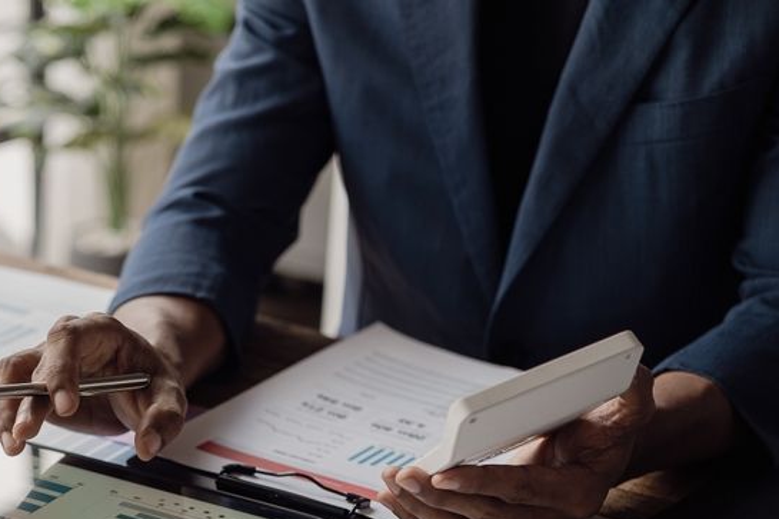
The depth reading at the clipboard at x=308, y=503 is 123 cm.
